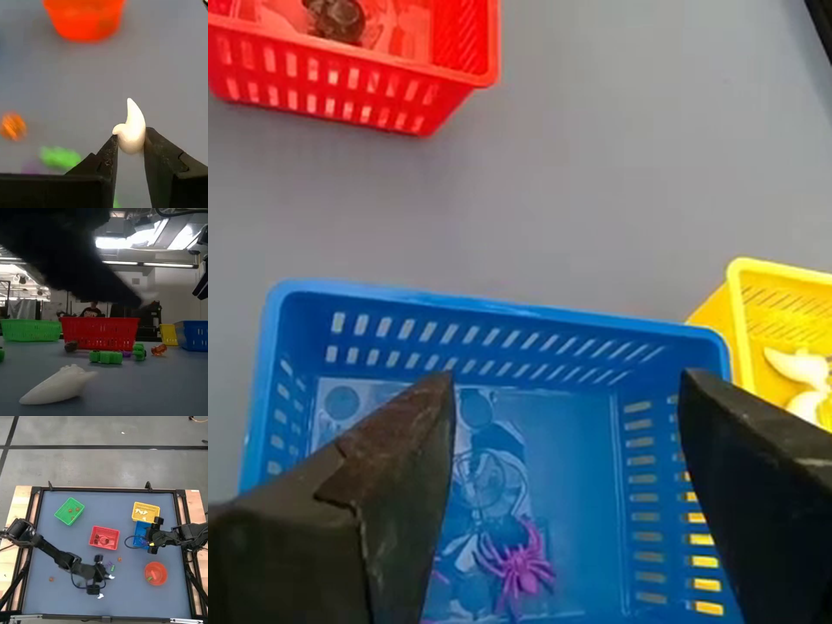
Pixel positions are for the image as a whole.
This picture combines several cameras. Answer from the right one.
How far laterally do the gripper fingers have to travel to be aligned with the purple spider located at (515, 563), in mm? left 9 mm
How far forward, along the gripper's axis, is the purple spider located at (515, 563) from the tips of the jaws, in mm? 61 mm
